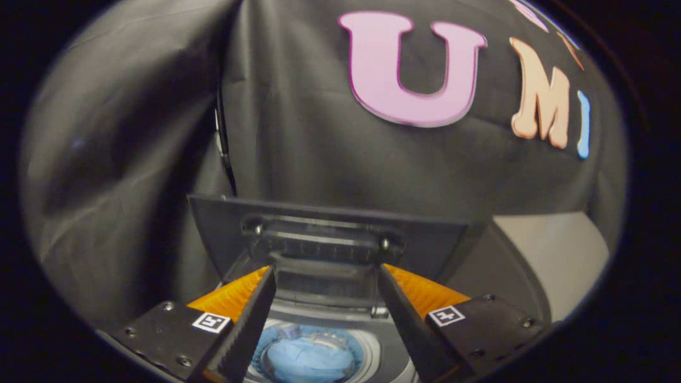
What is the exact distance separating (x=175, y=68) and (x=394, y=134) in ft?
1.444

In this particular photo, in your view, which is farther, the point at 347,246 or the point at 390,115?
the point at 390,115

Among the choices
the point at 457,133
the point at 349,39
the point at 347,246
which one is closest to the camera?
the point at 347,246

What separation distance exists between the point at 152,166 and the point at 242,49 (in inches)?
12.20

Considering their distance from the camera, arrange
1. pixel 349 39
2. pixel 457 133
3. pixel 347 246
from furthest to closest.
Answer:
pixel 457 133, pixel 349 39, pixel 347 246

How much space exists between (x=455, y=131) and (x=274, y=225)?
1.314 feet

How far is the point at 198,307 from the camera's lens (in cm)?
7.0

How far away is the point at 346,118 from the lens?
390 mm

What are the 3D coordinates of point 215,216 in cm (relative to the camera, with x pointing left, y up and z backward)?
(15.7, -3.8, -22.8)

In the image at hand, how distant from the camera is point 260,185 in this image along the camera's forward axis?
446 mm

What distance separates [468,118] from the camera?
35.7cm

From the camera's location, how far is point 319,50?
316mm

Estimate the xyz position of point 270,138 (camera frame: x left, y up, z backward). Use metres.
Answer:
(0.148, 0.129, -0.410)

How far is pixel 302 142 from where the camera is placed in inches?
16.52

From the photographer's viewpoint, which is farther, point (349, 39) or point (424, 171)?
point (424, 171)

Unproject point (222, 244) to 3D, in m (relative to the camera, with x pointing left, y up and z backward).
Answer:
(0.166, -0.088, -0.253)

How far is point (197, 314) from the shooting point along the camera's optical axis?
61mm

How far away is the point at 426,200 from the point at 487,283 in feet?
0.946

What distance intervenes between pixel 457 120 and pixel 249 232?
17.50 inches

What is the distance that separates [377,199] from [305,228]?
11.00 inches

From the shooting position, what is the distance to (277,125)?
399 millimetres

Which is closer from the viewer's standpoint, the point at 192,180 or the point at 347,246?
the point at 347,246

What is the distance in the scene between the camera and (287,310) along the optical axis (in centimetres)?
29.4
